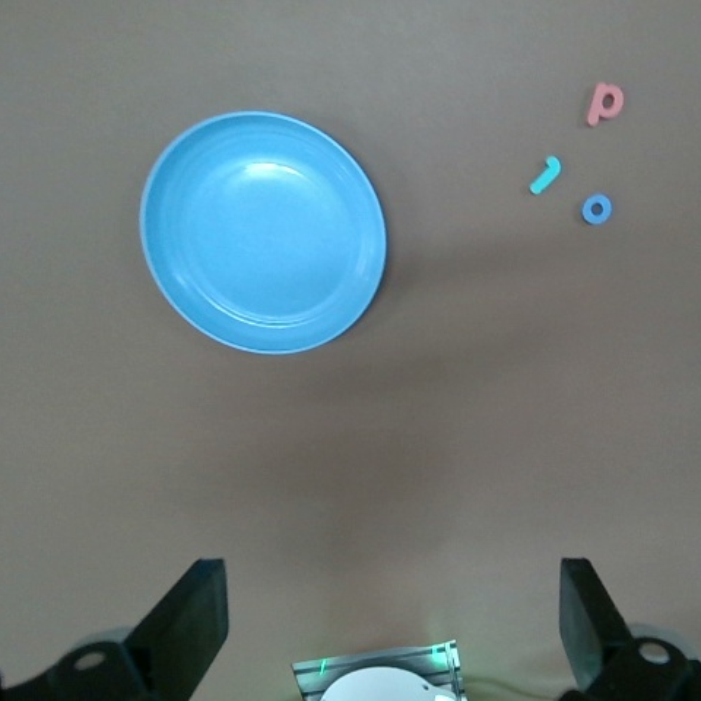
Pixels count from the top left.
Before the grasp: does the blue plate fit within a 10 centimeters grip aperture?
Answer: no
